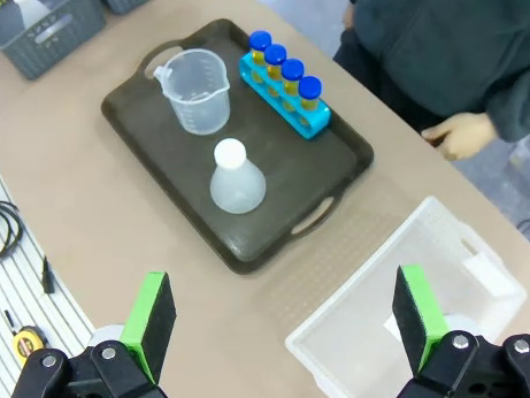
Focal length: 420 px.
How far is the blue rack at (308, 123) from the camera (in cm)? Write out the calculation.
Physical size ≈ 17.4 cm
Opposite edges: (245, 55), (322, 128)
Size in the image = sqrt((322 - 245)^2 + (128 - 55)^2) = 106 px
Distance = focal length * physical size / size in the image = 420 * 17.4 / 106 = 68.9 cm
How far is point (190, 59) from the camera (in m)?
0.611
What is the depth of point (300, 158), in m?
0.660
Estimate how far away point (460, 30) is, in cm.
57.9
